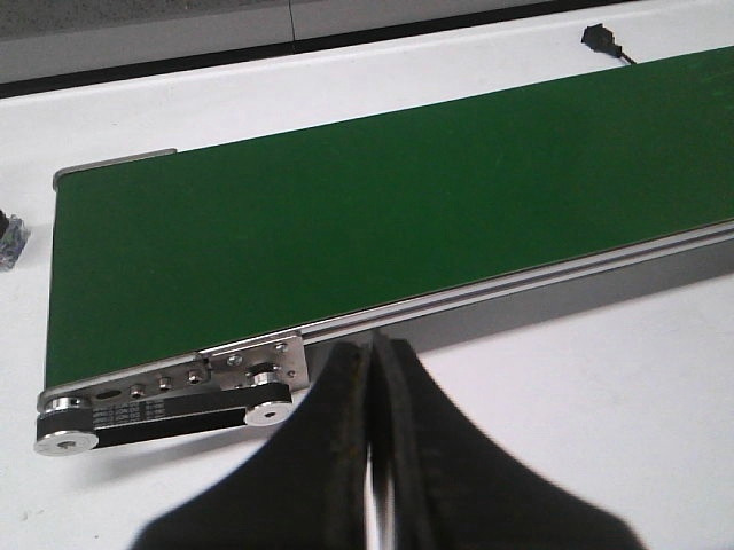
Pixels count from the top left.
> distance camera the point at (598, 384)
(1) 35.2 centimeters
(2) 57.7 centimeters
1
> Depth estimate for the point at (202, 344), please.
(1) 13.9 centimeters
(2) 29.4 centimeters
2
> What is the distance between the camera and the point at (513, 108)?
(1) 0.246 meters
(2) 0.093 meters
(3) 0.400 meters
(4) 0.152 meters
3
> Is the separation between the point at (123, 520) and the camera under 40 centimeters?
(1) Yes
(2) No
1
